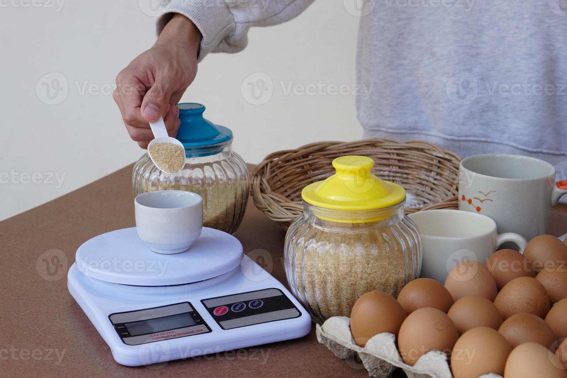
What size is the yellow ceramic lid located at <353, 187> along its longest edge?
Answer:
0.089 m
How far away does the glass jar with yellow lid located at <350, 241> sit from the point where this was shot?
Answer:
0.760 m
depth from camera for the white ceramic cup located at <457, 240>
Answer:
0.785 m
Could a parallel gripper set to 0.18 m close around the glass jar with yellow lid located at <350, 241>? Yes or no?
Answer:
yes
